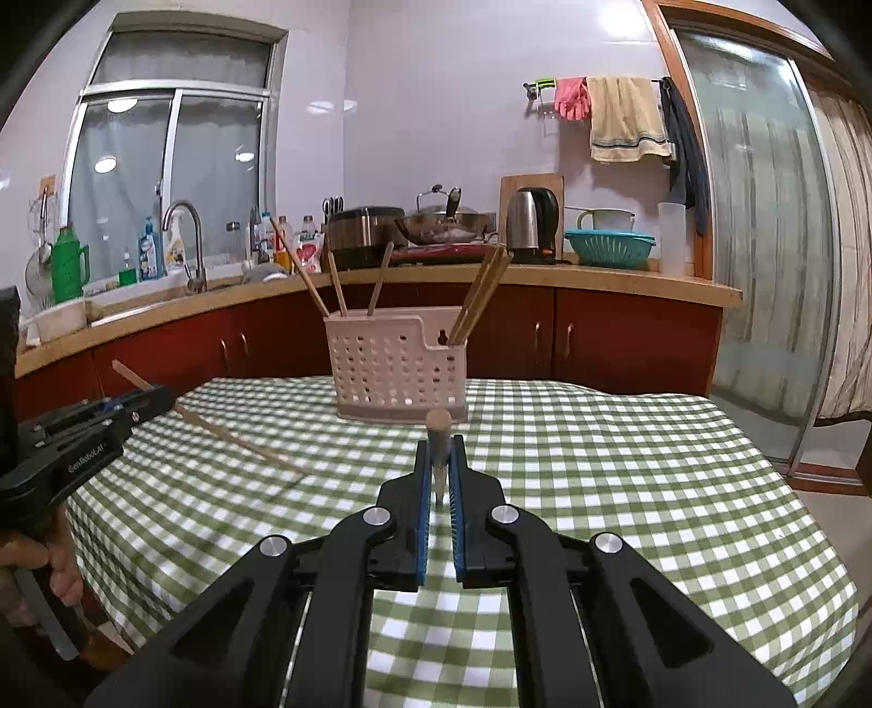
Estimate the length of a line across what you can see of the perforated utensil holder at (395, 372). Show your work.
True span ~ 18.1 cm
Edges: (331, 368), (465, 363)
Span in the image = sqrt((465 - 331)**2 + (368 - 363)**2) = 134 px
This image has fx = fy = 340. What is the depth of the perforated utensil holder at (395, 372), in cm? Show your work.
Distance = focal length * true span / span in the image = 340 * 18.1 / 134 = 45.9 cm
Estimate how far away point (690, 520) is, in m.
0.22
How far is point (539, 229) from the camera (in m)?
0.83
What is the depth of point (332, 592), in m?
0.05
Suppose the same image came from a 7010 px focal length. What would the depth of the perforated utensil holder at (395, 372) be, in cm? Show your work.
Distance = focal length * true span / span in the image = 7010 * 18.1 / 134 = 946.9 cm
